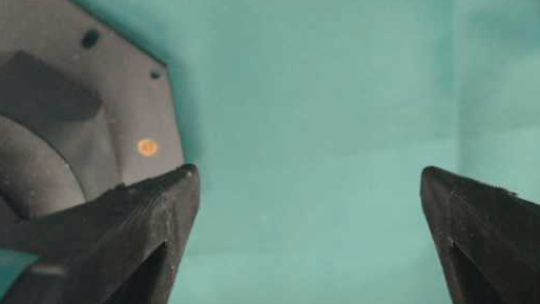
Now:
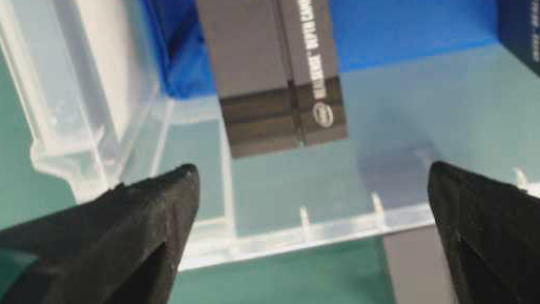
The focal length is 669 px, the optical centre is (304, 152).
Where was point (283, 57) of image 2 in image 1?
out of view
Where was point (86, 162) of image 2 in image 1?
out of view
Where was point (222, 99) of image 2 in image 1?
out of view
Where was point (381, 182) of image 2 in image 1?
out of view
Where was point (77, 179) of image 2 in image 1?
out of view
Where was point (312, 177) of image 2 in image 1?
out of view
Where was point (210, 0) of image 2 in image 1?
out of view
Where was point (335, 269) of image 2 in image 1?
out of view
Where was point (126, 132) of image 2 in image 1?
out of view
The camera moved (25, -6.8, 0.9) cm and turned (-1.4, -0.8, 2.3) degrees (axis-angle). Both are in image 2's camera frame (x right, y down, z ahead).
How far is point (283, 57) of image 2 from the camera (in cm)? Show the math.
Same point in image 1: out of view, so can't triangulate
Estimated depth ≈ 28.9 cm
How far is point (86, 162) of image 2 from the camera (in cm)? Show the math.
Same point in image 1: out of view, so can't triangulate
Estimated depth ≈ 24.8 cm
